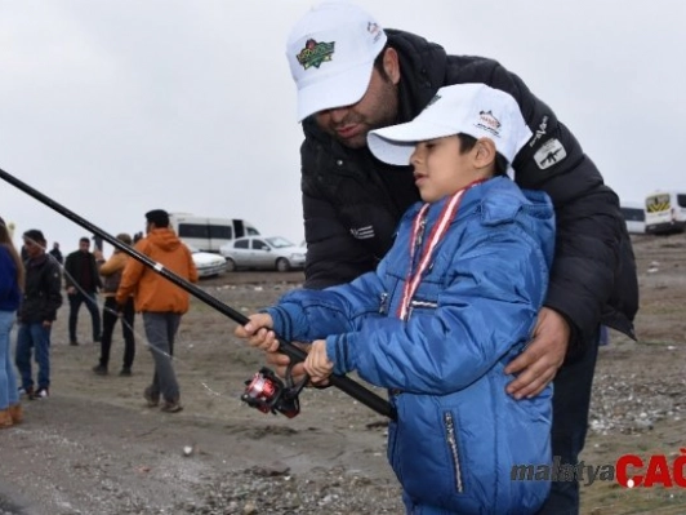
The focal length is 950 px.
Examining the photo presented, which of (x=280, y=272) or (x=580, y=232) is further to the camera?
(x=280, y=272)

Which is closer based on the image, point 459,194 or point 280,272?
point 459,194

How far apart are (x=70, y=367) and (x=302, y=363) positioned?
1214cm

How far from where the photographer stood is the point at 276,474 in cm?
766

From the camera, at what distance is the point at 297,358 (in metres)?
3.33

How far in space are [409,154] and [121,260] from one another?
37.4 ft

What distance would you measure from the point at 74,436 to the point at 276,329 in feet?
21.7

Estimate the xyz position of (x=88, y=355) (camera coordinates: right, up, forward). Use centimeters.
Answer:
(-429, -165, 1602)

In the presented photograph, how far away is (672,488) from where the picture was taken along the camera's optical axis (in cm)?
579

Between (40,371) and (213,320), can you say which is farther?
(213,320)

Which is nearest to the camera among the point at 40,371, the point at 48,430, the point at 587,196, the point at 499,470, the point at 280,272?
the point at 499,470

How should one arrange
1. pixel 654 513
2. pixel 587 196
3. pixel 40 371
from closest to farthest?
pixel 587 196 → pixel 654 513 → pixel 40 371

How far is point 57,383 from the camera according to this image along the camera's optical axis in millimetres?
12886

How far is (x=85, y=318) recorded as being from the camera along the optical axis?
22.3m

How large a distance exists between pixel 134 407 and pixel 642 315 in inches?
372

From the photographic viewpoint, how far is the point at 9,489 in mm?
7450

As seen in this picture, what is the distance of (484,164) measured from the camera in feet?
10.1

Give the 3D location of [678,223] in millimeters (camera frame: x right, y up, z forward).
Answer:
(14180, 1416, 40508)

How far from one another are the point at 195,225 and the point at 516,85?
3926 centimetres

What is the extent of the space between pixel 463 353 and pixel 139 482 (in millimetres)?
5460

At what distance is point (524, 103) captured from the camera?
335 cm

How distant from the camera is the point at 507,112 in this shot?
3.11m

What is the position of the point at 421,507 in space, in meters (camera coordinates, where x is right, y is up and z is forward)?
(0.25, -0.79, 3.03)
